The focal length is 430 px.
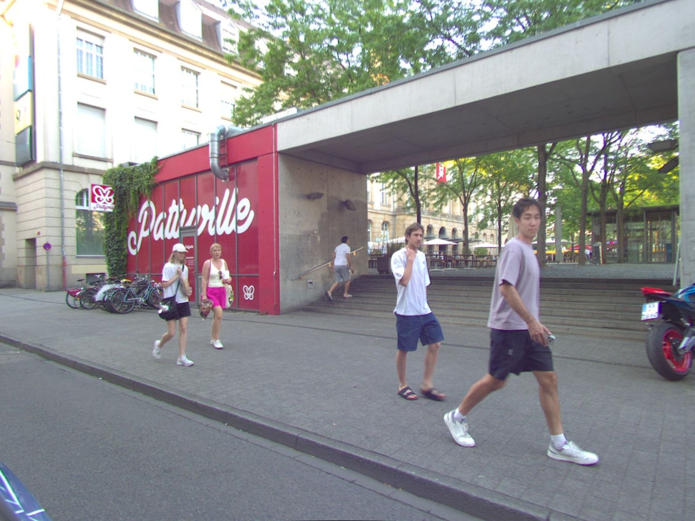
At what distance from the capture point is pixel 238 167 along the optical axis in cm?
1244

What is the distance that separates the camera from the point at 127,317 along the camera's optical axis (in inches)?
484

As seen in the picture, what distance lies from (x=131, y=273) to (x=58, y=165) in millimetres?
13519

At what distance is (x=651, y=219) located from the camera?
3950cm

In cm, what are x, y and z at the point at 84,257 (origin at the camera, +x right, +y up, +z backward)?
(-1633, 18, -2666)

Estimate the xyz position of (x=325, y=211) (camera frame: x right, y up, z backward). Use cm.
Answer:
(-67, 139, -1272)

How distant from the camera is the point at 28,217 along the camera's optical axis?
87.2ft

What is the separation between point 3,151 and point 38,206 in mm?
6034

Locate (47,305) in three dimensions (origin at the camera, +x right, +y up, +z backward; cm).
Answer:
(-1233, -182, -1770)

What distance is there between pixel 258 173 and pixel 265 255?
2.18 meters

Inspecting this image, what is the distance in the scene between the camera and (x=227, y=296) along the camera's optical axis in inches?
305

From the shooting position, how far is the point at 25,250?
27168mm

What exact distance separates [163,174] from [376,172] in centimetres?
735

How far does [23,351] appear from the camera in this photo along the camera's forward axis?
8273 mm

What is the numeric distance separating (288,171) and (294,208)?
966 mm

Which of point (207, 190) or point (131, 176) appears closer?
point (207, 190)

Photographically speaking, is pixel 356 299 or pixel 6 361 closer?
pixel 6 361

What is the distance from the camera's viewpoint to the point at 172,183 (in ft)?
48.2

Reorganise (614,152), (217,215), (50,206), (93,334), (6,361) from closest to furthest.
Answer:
(6,361) < (93,334) < (217,215) < (614,152) < (50,206)

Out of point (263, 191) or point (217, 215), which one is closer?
point (263, 191)

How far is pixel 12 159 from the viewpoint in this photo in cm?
2814

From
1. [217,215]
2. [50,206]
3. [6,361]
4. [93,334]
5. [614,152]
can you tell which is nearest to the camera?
[6,361]

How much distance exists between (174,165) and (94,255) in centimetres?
1660
